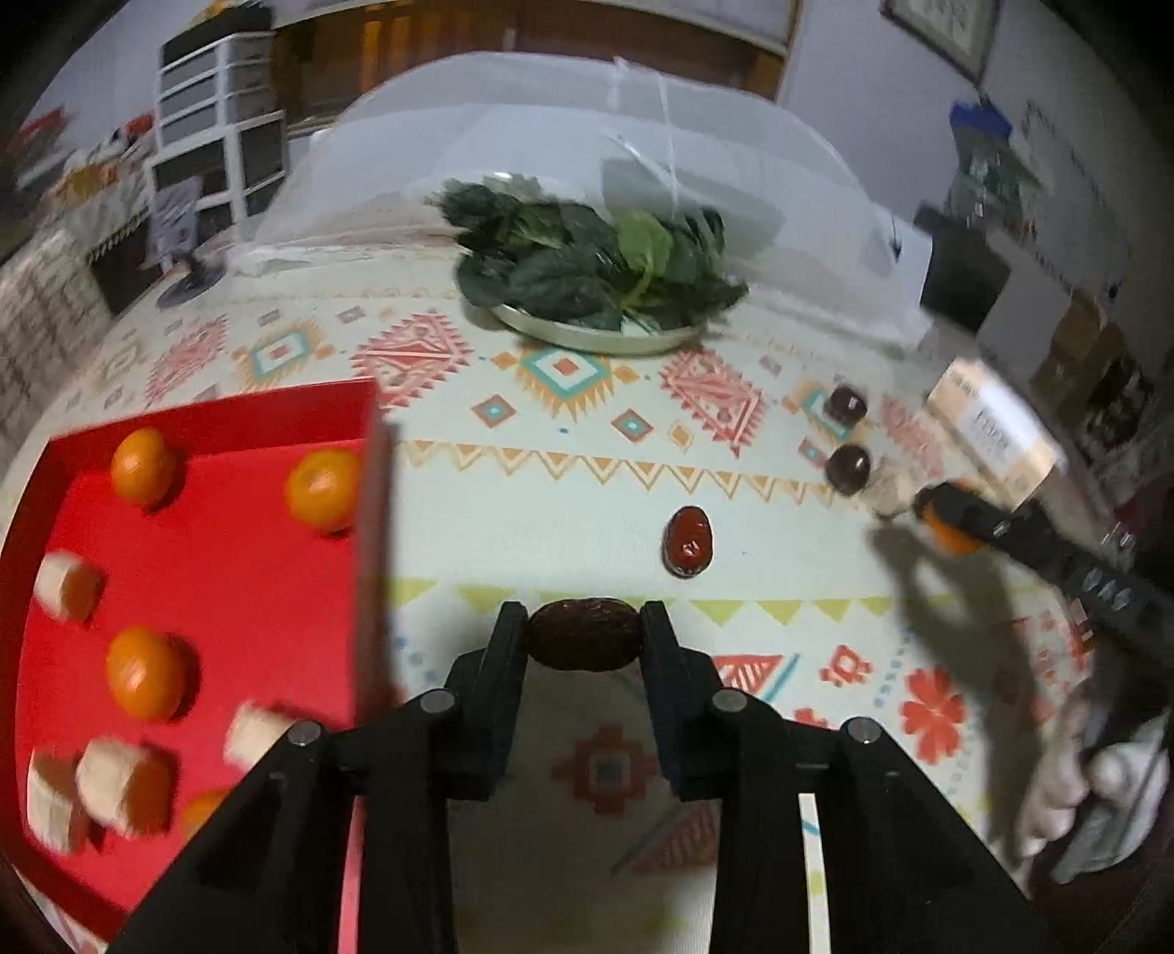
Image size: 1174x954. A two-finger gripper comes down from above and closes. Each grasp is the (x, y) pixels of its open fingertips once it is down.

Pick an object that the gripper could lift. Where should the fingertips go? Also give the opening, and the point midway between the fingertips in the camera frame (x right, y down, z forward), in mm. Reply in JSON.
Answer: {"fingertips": [[635, 547], [726, 550]], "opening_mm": 41, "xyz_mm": [41, 22, 185]}

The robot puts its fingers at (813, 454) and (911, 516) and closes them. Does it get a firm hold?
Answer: Yes

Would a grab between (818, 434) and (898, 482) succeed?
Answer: No

